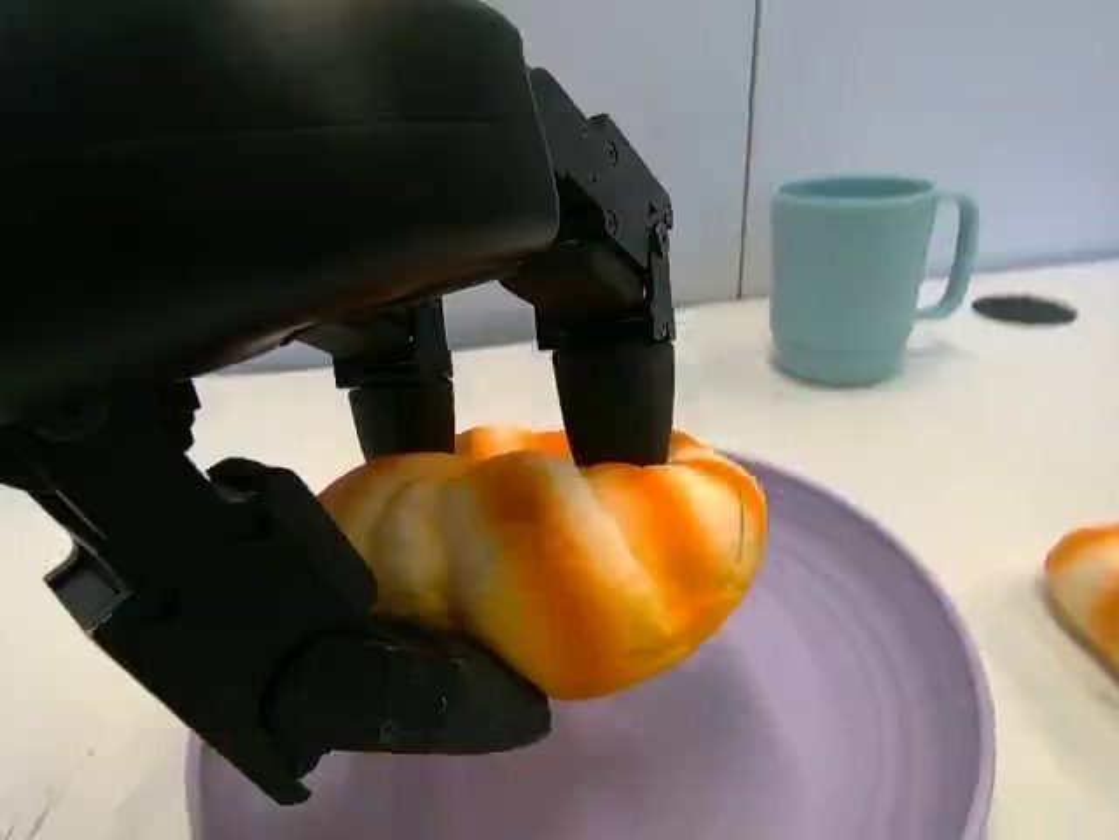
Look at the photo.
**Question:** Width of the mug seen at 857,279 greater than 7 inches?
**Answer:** no

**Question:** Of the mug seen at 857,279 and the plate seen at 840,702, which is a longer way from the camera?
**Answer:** It's the mug.

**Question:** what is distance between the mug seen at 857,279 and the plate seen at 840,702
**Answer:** My estimate is 21.1 centimeters.

